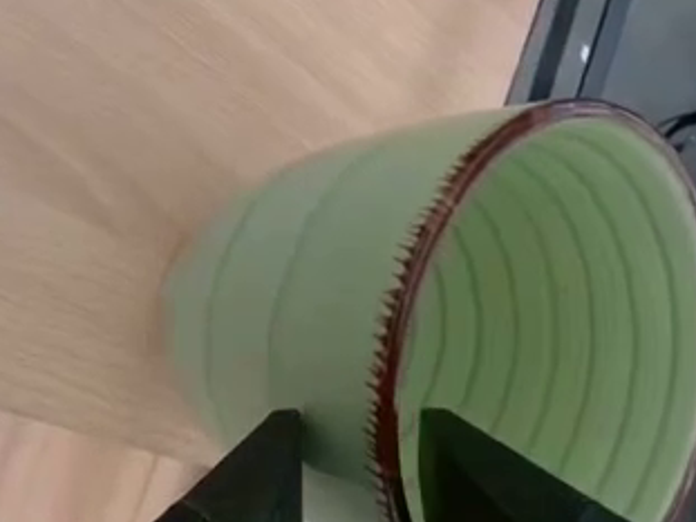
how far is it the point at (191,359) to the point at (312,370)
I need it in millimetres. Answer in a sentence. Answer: Measured point to point, the point at (191,359) and the point at (312,370) are 56 millimetres apart.
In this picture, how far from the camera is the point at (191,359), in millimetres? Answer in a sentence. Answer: The point at (191,359) appears at a camera distance of 160 millimetres.
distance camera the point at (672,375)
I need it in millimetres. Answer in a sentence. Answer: Measured from the camera, the point at (672,375) is 151 millimetres away.
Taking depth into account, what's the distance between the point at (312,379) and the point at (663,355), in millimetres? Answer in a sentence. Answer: The segment joining the point at (312,379) and the point at (663,355) has a length of 81 millimetres.
